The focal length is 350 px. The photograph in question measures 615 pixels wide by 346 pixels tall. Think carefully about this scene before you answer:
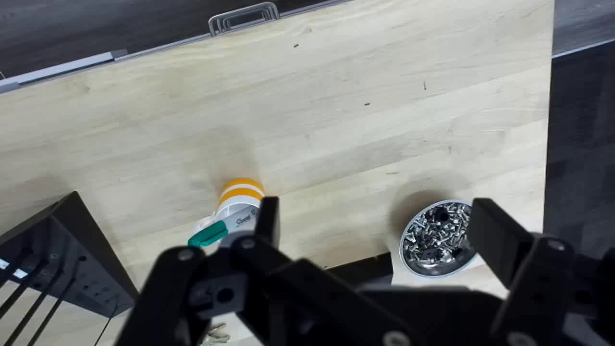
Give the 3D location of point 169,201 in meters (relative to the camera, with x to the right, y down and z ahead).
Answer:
(-0.201, 0.039, 0.508)

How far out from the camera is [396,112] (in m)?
0.51

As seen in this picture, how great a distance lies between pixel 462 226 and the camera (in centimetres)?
57.5

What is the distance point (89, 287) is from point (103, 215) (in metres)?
0.11

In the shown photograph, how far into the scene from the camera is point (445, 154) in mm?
546

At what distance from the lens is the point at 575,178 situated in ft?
5.62

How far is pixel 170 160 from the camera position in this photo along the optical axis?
48.4cm

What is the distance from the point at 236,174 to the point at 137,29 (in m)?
0.91

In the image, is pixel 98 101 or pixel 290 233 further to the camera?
pixel 290 233

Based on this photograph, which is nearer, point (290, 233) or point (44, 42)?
point (290, 233)

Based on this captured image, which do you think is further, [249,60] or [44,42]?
[44,42]

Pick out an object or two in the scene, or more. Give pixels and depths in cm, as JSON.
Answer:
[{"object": "marker", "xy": [229, 224], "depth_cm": 44.6}]

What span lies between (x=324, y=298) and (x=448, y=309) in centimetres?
3.3

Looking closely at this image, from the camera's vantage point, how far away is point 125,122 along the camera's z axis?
0.45 m

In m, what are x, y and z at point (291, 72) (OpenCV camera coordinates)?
(-0.024, -0.134, 0.462)

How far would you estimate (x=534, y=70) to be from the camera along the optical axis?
0.51 meters

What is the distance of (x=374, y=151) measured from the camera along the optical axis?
0.53 meters

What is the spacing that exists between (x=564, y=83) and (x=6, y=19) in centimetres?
204.8
